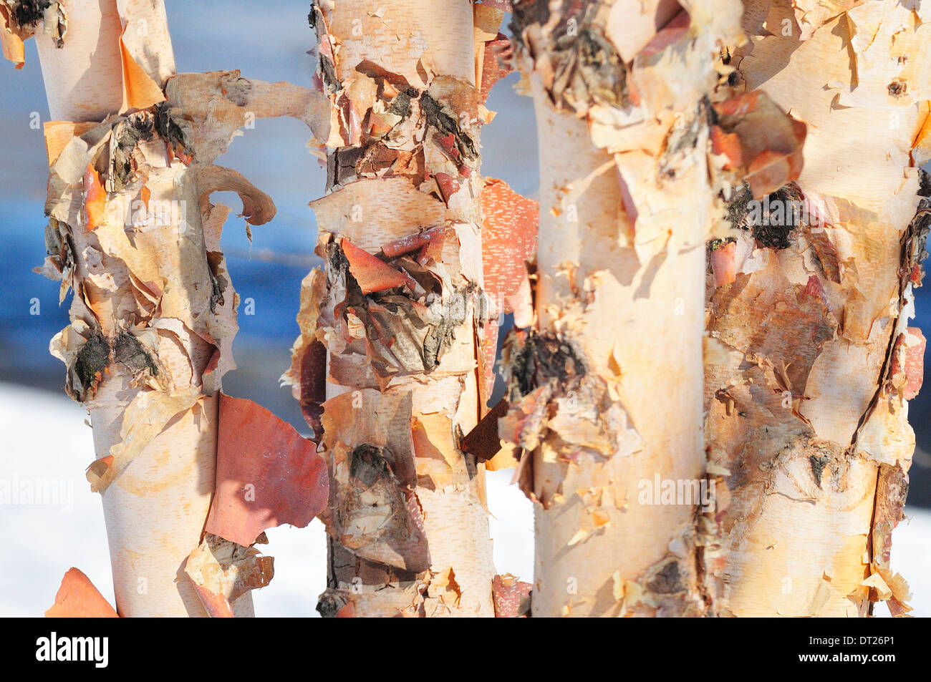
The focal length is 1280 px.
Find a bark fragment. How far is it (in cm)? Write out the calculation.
Location: (79, 598)
Opposite edges: (56, 592), (118, 616)
Size in the image = √((118 − 56)² + (616 − 592)²) = 66 px
Real size ≈ 3.6 cm
Distance from the camera = focal length × real size ÷ size in the image = 1280 × 3.6 ÷ 66 = 69.8 cm
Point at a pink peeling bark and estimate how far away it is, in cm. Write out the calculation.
Location: (261, 474)
Opposite edges: (251, 401), (269, 527)
Size in the image = √((269 − 251)² + (527 − 401)²) = 127 px
Real size ≈ 6.8 cm
Distance from the camera = focal length × real size ÷ size in the image = 1280 × 6.8 ÷ 127 = 68.5 cm
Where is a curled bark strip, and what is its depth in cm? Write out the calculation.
Location: (505, 257)
Opposite edges: (489, 393), (509, 187)
Size in the image = √((509 − 489)² + (393 − 187)²) = 207 px
Real size ≈ 12.2 cm
Distance from the camera = focal length × real size ÷ size in the image = 1280 × 12.2 ÷ 207 = 75.4 cm
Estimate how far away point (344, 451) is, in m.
0.68
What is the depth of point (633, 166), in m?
0.50
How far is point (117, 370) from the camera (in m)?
0.67
